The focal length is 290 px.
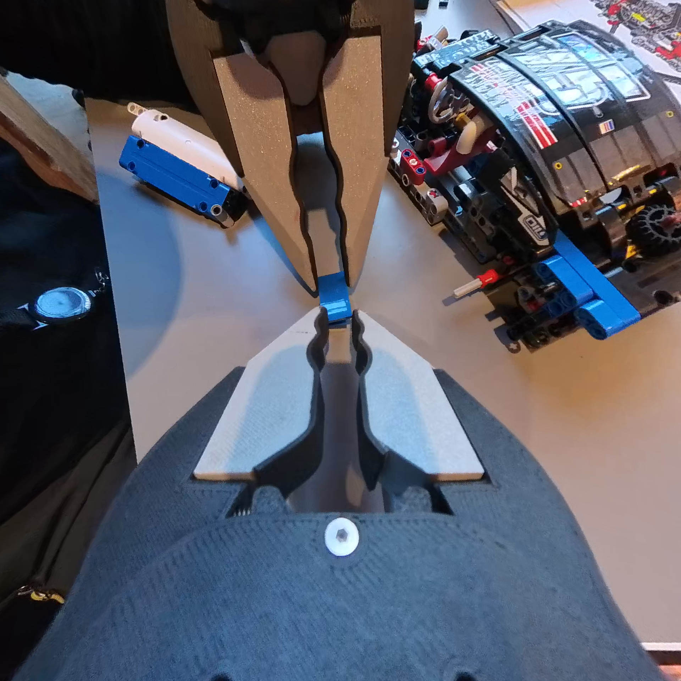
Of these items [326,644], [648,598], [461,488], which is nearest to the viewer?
[326,644]

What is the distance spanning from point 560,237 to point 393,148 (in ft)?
0.395

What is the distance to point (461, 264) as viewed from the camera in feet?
0.579

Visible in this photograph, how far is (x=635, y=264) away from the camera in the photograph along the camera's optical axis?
117 millimetres

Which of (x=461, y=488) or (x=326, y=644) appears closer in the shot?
(x=326, y=644)

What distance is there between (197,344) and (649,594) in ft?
0.800

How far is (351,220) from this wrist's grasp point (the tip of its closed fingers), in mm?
47

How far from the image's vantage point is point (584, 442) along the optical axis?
0.140m

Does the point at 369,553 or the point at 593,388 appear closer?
the point at 369,553

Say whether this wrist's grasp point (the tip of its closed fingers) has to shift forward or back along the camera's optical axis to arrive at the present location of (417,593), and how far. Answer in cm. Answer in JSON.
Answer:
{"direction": "back", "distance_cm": 10.9}

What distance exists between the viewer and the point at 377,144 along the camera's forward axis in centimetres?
12.6

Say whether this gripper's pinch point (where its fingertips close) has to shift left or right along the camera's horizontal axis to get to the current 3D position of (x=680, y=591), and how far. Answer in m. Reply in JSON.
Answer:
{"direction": "right", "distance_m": 0.142}

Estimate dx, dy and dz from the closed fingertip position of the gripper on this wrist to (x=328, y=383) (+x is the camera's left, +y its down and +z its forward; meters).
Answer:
(0.006, 0.038, 0.005)

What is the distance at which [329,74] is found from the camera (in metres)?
0.115

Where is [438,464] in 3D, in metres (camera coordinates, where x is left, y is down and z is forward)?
(-0.023, 0.029, 0.066)

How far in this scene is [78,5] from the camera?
19.7 centimetres

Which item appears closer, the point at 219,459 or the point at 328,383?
the point at 219,459

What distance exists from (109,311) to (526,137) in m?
0.273

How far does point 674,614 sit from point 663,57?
360mm

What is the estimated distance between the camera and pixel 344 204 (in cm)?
13.5

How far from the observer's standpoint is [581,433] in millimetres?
141

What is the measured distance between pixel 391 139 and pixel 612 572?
211 mm

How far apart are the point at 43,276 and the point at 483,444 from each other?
267 mm

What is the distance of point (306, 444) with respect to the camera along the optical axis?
0.071m

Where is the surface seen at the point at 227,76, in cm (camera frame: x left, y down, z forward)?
(4.5, -10.6, 11.4)

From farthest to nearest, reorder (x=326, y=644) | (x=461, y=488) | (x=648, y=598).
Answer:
(x=648, y=598) > (x=461, y=488) > (x=326, y=644)

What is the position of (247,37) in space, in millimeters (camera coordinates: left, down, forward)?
(36, -117, 111)
